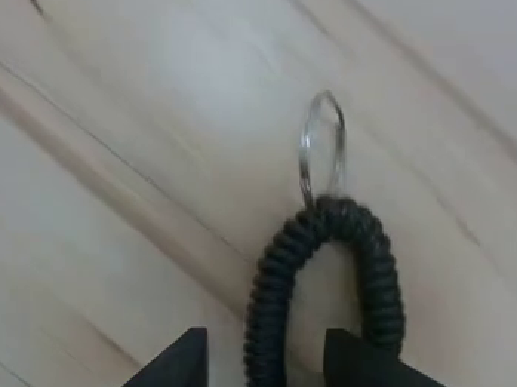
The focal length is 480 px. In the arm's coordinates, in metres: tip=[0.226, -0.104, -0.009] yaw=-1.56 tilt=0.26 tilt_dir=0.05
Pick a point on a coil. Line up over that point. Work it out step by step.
Coil: at (264, 341)
Going straight down, the gripper lands at: (268, 345)
Offset right in the picture ≈ -0.001 m
Offset up in the picture ≈ 0.000 m
Picture right, in the arm's axes = (cos(yaw), sin(yaw)) = (cos(-1.56), sin(-1.56)) = (0.011, -1.000)
Picture up, in the arm's axes = (-sin(yaw), cos(yaw)) = (1.000, 0.011)
Move = offset right · picture right + offset up · picture up = -0.001 · (0.011, -1.000) + 0.000 · (1.000, 0.011) = (0.000, 0.001) m
New position = tip + move = (0.226, -0.104) + (0.000, 0.001) = (0.226, -0.103) m
Length of the move = √(0.000² + 0.001²) = 0.001 m
Lined up to begin with (within 0.02 m)? 0.001 < 0.02, so yes
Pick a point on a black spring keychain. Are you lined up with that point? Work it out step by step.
Black spring keychain: at (326, 322)
Going straight down, the gripper lands at: (268, 345)
Offset right in the picture ≈ 0.014 m
Offset up in the picture ≈ 0.004 m
Picture right, in the arm's axes = (cos(yaw), sin(yaw)) = (cos(-1.56), sin(-1.56)) = (0.011, -1.000)
Picture up, in the arm's axes = (-sin(yaw), cos(yaw)) = (1.000, 0.011)
Move = offset right · picture right + offset up · picture up = 0.014 · (0.011, -1.000) + 0.004 · (1.000, 0.011) = (0.004, -0.014) m
New position = tip + move = (0.226, -0.104) + (0.004, -0.014) = (0.230, -0.118) m
Length of the move = √(0.004² + (-0.014)²) = 0.015 m
Lined up (within 0.02 m)? 0.015 < 0.02, so yes
